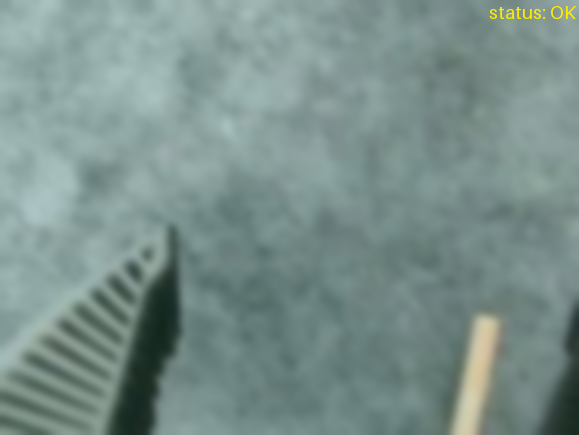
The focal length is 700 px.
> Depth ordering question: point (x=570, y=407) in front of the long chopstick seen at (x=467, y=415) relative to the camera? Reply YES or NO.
YES.
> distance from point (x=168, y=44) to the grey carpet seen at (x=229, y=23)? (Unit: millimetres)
14 millimetres.
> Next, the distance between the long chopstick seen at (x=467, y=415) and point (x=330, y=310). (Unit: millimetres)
38 millimetres.
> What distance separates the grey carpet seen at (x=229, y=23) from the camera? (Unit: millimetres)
149 millimetres.
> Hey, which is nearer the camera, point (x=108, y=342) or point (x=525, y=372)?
Point (x=108, y=342).
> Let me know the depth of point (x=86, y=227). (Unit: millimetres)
146 millimetres.
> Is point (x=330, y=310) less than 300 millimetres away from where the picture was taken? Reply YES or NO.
YES.
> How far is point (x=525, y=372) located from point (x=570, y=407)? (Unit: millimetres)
78 millimetres.
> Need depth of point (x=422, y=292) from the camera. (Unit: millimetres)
161 millimetres.
